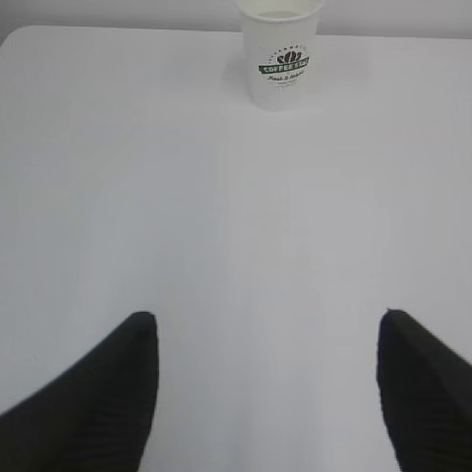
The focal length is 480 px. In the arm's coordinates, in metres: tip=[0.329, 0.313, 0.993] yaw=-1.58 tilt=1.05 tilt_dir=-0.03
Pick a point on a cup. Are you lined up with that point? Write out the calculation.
Cup: at (281, 50)
Spot straight below the gripper: below the picture
Gap right in the picture ≈ 0.023 m
Gap up in the picture ≈ 0.373 m
Picture right, in the arm's axes = (cos(yaw), sin(yaw)) = (cos(-1.58), sin(-1.58)) = (-0.009, -1.000)
Picture up, in the arm's axes = (-sin(yaw), cos(yaw)) = (1.000, -0.009)
Move = gap right · picture right + gap up · picture up = 0.023 · (-0.009, -1.000) + 0.373 · (1.000, -0.009) = (0.373, -0.026) m
New position = tip + move = (0.329, 0.313) + (0.373, -0.026) = (0.702, 0.287) m
Length of the move = √(0.373² + (-0.026)²) = 0.374 m
Lined up (within 0.02 m)? 0.374 ≥ 0.02, so no
